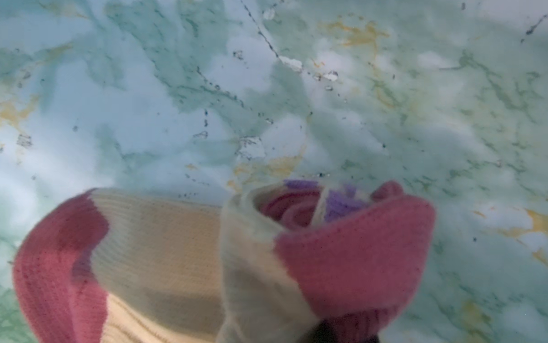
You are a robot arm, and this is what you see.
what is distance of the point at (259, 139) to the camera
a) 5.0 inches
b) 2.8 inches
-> a
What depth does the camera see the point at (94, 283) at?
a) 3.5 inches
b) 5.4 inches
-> b
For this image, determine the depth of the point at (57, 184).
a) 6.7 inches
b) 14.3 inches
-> a
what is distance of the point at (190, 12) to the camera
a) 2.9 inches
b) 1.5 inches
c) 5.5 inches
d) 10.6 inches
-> c
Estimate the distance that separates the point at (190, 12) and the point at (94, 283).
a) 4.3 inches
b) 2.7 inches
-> a
